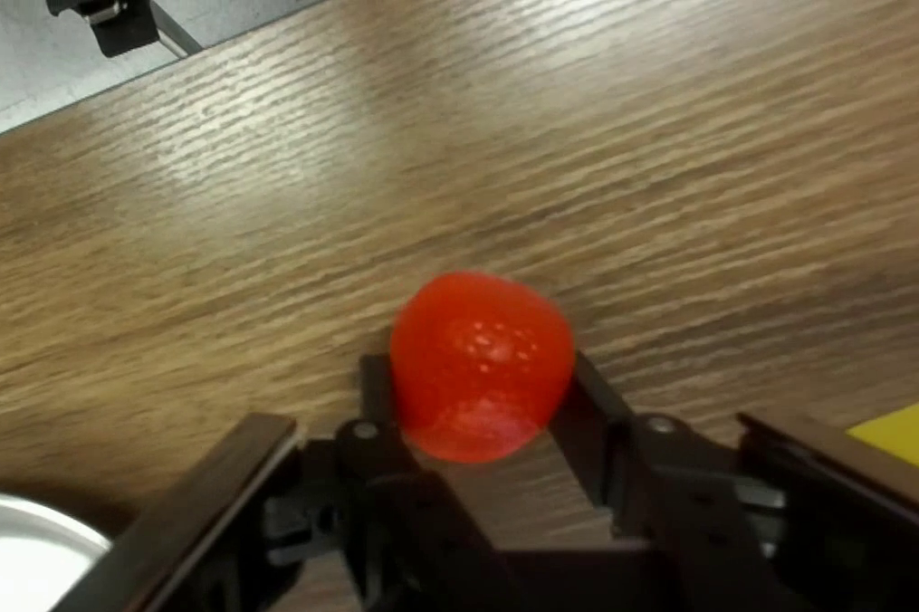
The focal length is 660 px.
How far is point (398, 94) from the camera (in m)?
0.173
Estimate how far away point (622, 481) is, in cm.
13.3
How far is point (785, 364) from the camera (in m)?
0.173
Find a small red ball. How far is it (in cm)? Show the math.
Position in the image: (482, 367)
Endpoints: (483, 273), (483, 462)
Span in the image = 462 - 273 = 189 px
Physical span ≈ 4.4 cm
Distance from the camera = focal length · physical span / span in the image = 660 · 4.4 / 189 = 15.4 cm
